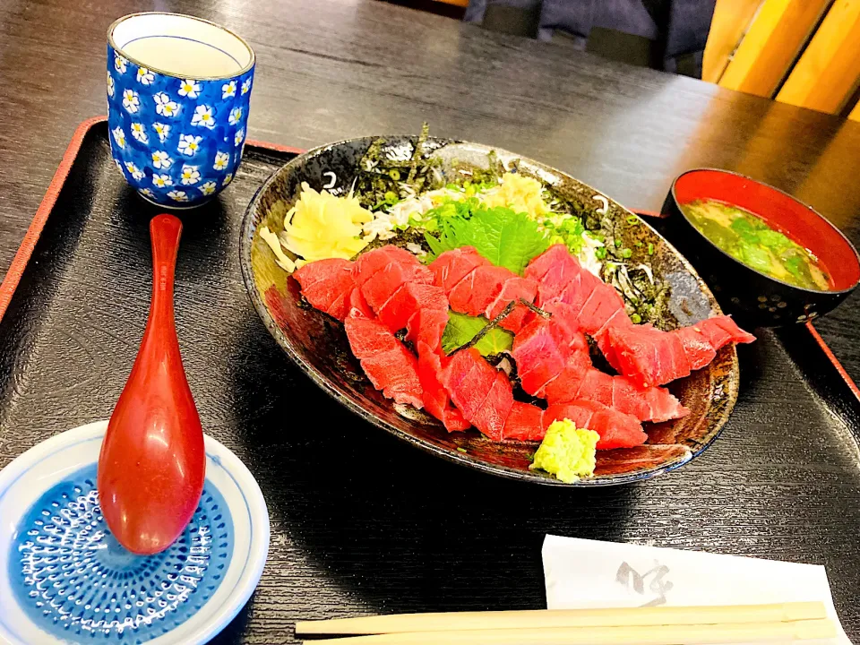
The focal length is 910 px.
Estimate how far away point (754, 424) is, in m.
0.482
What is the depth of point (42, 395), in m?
0.390
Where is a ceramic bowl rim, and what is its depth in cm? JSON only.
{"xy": [429, 445], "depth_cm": 37.0}
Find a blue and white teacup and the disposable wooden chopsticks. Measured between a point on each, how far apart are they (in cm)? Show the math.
Blue and white teacup: at (177, 106), depth ≈ 43.8 cm
Disposable wooden chopsticks: at (568, 620), depth ≈ 33.7 cm
Offset across the image ≈ 27.6 cm
Depth offset = 43.8 - 33.7 = 10.1 cm
Total distance = √(offset across the image² + depth offset²) = √(27.6² + 10.1²) = 29.4 cm
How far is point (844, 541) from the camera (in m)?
0.435
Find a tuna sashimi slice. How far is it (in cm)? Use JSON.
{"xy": [599, 423], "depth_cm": 40.9}
